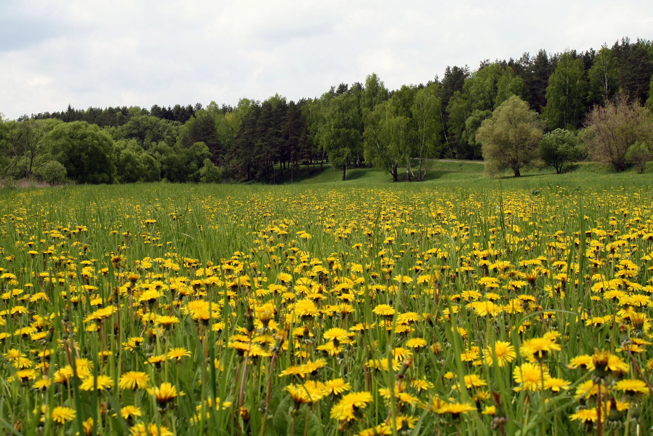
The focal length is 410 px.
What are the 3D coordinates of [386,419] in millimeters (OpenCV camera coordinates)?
(154, 514, 1043)

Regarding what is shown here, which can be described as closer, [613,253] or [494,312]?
[494,312]

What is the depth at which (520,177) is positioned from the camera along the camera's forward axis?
33.8 metres

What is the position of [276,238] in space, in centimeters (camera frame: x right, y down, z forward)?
(-50, 20, 404)

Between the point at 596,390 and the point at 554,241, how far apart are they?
2.60m

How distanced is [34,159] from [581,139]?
59407mm

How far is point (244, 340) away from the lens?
1159 millimetres

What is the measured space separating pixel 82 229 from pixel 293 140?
205ft

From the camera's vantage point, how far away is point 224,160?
74.0m

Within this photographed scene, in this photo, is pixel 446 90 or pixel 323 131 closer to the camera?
pixel 323 131

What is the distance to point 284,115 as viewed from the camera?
66.4 m

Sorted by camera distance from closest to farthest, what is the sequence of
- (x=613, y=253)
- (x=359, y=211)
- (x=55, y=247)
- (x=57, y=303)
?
(x=57, y=303) < (x=613, y=253) < (x=55, y=247) < (x=359, y=211)

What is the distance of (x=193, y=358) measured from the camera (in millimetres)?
1381

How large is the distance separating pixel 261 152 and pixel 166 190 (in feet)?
164

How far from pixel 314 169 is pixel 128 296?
226 feet

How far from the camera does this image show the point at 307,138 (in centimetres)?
6502

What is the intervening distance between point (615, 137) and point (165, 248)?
141 feet

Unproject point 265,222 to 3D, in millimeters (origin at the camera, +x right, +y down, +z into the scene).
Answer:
(-820, 54, 5470)

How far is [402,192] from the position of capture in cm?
1236

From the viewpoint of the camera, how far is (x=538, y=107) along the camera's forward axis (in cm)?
7196

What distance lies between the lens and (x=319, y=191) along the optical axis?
14157 mm

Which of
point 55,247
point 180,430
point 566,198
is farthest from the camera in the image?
point 566,198
